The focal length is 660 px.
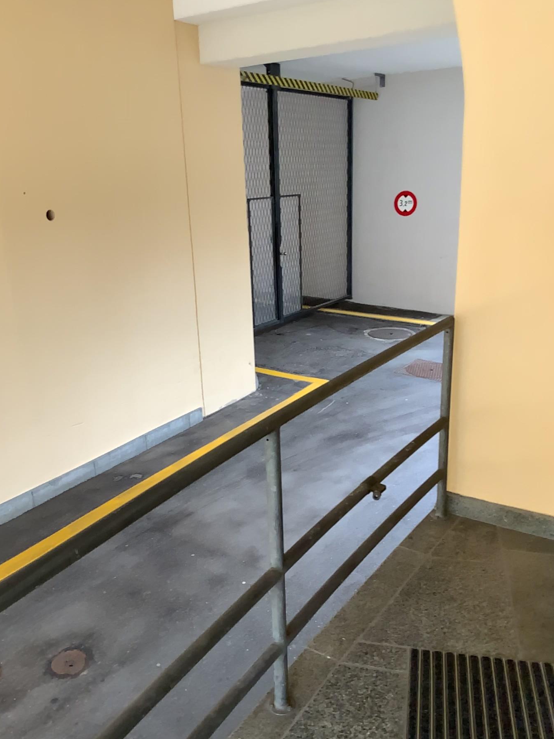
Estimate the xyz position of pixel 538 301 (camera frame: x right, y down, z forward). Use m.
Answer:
(1.05, -0.27, 2.63)

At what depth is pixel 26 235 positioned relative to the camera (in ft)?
15.7

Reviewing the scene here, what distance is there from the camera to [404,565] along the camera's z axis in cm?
269

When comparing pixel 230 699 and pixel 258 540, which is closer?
pixel 230 699

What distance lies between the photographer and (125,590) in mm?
4044

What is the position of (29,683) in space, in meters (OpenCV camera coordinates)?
(-1.25, 1.58, 3.33)

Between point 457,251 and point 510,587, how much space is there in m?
1.36

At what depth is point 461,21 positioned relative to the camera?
8.45ft

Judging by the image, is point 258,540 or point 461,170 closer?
point 461,170

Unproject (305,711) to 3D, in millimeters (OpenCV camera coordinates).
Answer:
(85, 1018, 1962)

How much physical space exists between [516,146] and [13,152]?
352 cm

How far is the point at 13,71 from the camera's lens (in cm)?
450

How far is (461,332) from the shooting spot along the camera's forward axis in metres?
2.83

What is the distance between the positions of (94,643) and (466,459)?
7.35 ft

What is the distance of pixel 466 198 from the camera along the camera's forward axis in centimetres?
268

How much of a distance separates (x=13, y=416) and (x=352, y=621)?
346cm

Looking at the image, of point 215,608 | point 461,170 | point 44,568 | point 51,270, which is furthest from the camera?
point 51,270

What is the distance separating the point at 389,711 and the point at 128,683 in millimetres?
1789

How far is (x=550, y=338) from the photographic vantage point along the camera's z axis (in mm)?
2633

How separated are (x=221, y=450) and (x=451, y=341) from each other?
1549mm

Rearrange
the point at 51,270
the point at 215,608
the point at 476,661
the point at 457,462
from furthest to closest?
the point at 51,270 > the point at 215,608 > the point at 457,462 > the point at 476,661

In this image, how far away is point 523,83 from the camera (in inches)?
97.0

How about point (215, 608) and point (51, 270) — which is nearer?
point (215, 608)
